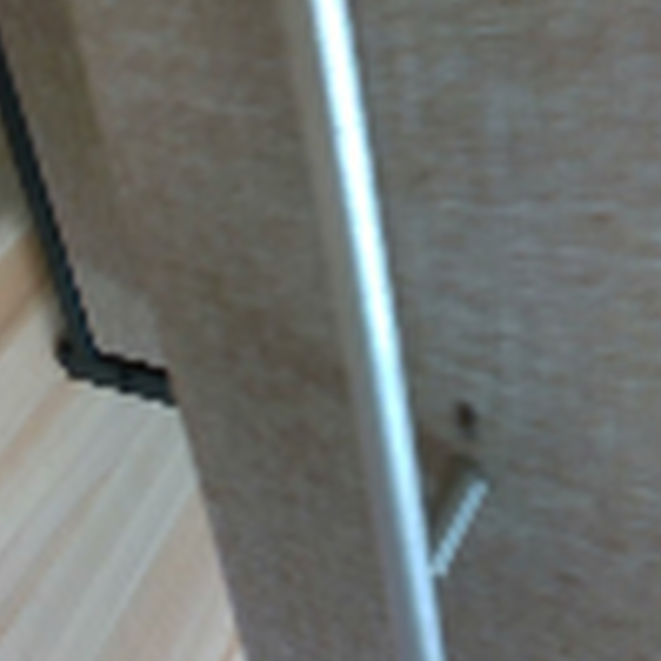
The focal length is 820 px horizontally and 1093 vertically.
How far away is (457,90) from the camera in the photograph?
0.151 m

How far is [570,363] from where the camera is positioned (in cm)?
16.3

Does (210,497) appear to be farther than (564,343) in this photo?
Yes

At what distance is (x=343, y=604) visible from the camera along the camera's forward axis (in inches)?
9.36

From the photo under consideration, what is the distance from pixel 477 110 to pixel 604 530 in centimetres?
7.4

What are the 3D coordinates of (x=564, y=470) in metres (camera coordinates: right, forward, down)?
(0.050, 0.175, 0.022)

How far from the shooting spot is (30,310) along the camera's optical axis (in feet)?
1.437

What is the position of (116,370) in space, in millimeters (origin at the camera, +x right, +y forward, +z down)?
(-111, 430, 16)

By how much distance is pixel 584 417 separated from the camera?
16.7 cm

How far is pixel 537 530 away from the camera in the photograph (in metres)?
0.186

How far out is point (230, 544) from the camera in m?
0.255

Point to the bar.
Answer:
[370, 317]

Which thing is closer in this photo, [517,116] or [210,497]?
[517,116]

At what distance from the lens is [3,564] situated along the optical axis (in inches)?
17.52

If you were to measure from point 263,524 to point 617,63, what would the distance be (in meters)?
0.146

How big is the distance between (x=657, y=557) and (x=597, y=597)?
1.8 cm

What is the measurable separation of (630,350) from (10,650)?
1.313 ft

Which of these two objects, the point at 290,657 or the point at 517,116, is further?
the point at 290,657
